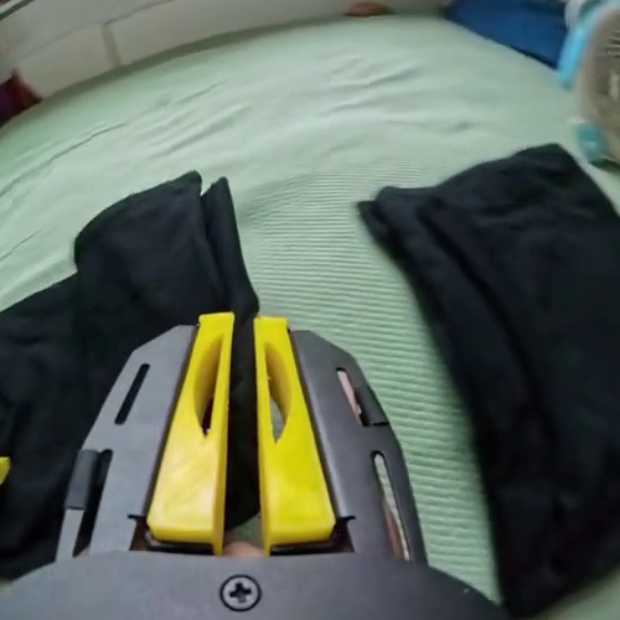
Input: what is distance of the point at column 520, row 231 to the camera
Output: About 267 mm
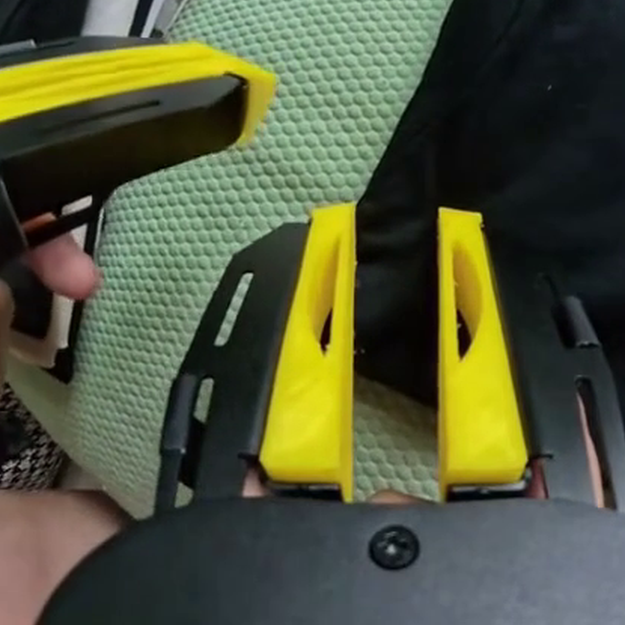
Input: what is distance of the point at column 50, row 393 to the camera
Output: About 274 mm
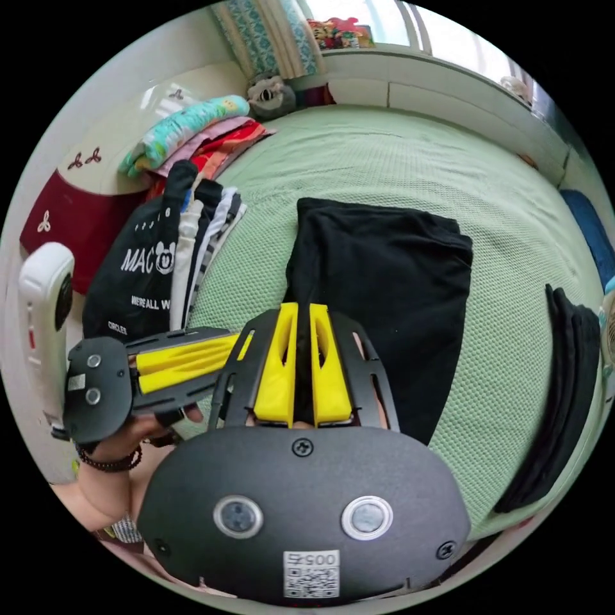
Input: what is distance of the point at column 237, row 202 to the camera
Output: About 303 mm
